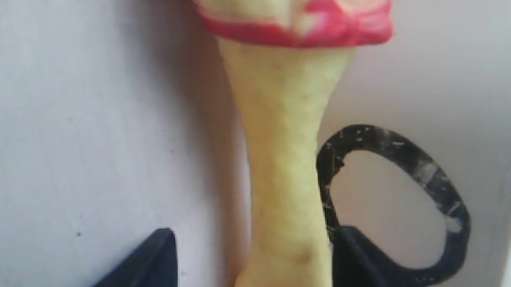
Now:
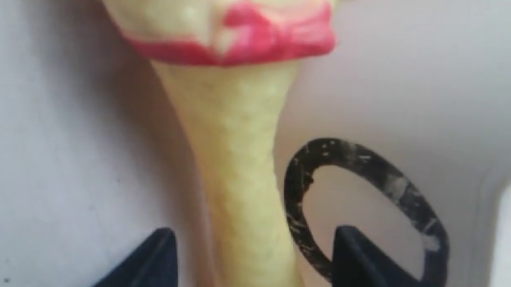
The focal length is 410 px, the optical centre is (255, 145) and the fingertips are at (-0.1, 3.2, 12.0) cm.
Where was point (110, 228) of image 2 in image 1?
[162, 195]
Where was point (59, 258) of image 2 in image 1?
[120, 218]
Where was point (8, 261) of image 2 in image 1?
[82, 217]
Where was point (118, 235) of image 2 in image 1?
[168, 202]
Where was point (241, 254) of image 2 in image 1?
[281, 225]
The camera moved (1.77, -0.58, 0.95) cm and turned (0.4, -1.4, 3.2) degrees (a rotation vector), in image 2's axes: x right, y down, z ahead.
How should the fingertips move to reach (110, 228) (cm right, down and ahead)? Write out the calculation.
Match in image 1: (162, 195)
Lens distortion: small
Corrected for the turn = (162, 195) rotated by (-0.4, 1.4, -3.2) degrees = (175, 202)
Parallax in x = 175 - 110 = 65 px
Pixels from centre = 175 - 255 = -80 px
Depth = (focal length × move right - pixels from centre × move ahead) / parallax = (410 × 1.77 - (-80) × 0.95) / 65 = (725.7 - (-76)) / 65 = 801.7 / 65 = 12.3 cm
Right of the camera = (x - centre x) × depth / focal length = (110 - 255) × 12.3 / 410 = -4.3 cm
Down from the camera = (y - centre y) × depth / focal length = (228 - 145) × 12.3 / 410 = 2.5 cm
From the fingertips = (right, down, depth) - fingertips = (-4.3, 2.5, 12.3) - (-0.1, 3.2, 12.0) = (-4.2, -0.7, 0.3) cm
Between the fingers? maybe
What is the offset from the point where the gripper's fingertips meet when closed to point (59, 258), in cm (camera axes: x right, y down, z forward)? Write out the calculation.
Match in image 1: (120, 218)
Lens distortion: small
Corrected for the turn = (120, 218) rotated by (-0.4, 1.4, -3.2) degrees = (135, 227)
Parallax in x = 135 - 59 = 76 px
Pixels from centre = 135 - 255 = -120 px
Depth = (focal length × move right - pixels from centre × move ahead) / parallax = (410 × 1.77 - (-120) × 0.95) / 76 = (725.7 - (-114)) / 76 = 839.7 / 76 = 11.0 cm
Right of the camera = (x - centre x) × depth / focal length = (59 - 255) × 11.0 / 410 = -5.3 cm
Down from the camera = (y - centre y) × depth / focal length = (258 - 145) × 11.0 / 410 = 3.0 cm
From the fingertips = (right, down, depth) - fingertips = (-5.3, 3.0, 11.0) - (-0.1, 3.2, 12.0) = (-5.2, -0.2, -1.0) cm
Between the fingers? no
